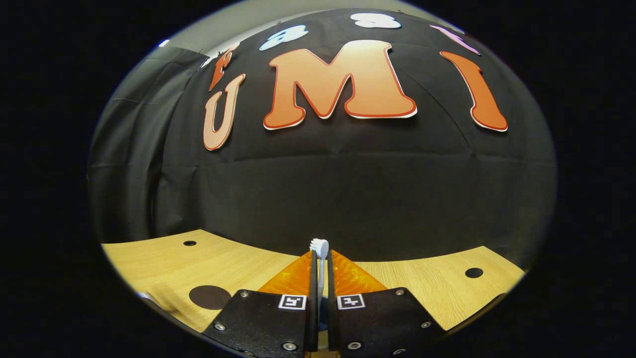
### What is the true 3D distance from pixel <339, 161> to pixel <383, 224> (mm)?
186

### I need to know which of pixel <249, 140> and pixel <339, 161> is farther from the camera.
pixel <249, 140>

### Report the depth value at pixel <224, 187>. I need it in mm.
476

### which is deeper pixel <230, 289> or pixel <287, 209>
pixel <287, 209>

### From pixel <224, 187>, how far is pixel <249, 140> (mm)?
205

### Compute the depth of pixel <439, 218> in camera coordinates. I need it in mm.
273

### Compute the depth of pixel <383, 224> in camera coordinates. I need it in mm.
321

